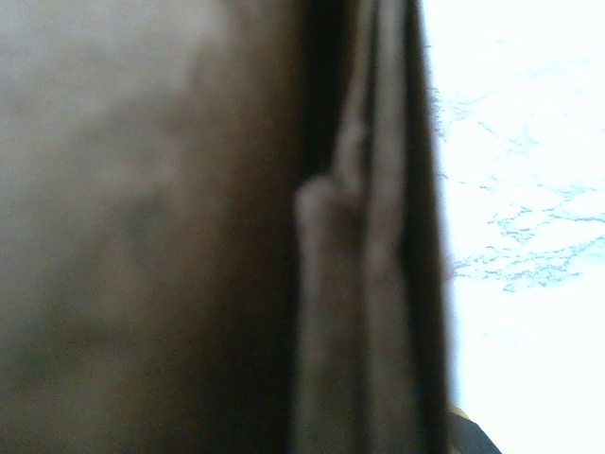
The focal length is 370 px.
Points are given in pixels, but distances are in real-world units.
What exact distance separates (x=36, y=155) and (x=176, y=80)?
0.084 metres

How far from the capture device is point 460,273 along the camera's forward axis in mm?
173

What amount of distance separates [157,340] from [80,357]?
0.033 meters

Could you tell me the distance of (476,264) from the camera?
174 millimetres

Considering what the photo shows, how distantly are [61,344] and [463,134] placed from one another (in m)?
0.215

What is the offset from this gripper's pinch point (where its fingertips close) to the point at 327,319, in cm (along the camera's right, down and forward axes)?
(1.0, 0.2, 6.5)

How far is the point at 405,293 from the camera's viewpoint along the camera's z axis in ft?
0.542

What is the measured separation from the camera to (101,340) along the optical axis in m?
0.157

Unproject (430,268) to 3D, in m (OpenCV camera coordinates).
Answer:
(0.060, 0.018, 0.173)

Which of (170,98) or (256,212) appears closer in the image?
(256,212)

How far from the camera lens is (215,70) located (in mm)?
211

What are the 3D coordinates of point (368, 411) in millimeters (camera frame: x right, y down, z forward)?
(13, 35, 71)

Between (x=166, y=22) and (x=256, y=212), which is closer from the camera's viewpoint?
(x=256, y=212)

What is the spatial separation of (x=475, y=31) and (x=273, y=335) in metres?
0.203

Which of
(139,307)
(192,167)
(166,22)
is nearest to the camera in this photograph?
(139,307)

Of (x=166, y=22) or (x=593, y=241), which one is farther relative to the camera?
(x=166, y=22)

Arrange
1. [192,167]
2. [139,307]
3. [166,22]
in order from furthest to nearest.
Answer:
[166,22] > [192,167] > [139,307]

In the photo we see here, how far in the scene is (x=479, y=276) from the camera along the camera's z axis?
0.173 m

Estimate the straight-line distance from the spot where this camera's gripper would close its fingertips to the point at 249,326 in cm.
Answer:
7.0

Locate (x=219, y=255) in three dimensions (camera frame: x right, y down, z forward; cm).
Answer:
(-3.8, 1.2, 17.1)

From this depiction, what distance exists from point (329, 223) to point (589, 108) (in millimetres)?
155

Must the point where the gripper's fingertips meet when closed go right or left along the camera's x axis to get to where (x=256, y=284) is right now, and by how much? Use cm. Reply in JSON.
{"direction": "left", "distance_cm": 2.1}

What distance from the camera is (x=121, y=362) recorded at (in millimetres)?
154

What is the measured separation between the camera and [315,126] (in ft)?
0.648

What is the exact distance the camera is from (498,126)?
19.5 cm

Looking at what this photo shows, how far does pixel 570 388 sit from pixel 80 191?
0.246 metres

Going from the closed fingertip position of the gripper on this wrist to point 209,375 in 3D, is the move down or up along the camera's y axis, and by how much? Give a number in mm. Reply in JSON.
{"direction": "down", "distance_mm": 24}
